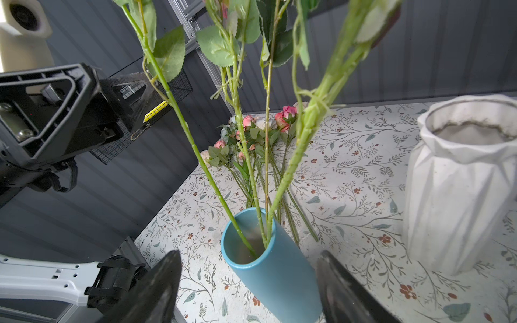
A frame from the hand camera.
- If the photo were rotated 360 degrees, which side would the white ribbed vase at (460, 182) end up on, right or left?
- Right.
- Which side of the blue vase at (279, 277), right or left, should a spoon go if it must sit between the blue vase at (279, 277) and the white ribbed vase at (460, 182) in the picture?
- Right.
